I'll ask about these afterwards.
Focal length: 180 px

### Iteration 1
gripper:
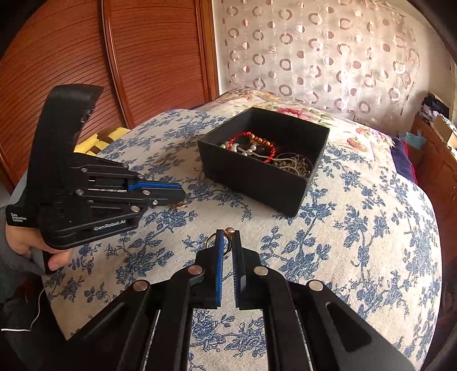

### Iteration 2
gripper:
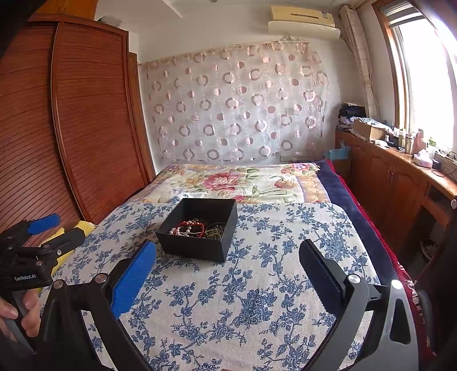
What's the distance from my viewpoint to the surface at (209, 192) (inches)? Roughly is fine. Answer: 46 inches.
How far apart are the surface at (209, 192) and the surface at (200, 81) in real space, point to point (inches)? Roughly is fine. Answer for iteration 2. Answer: Around 60 inches, point to point.
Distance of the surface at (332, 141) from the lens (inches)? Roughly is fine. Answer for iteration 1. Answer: Roughly 32 inches.
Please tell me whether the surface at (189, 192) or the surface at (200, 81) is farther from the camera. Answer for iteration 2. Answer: Looks like the surface at (200, 81).
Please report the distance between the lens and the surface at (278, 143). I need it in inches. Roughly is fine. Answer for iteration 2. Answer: Close to 81 inches.
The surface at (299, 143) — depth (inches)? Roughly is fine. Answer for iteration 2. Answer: 78 inches from the camera.
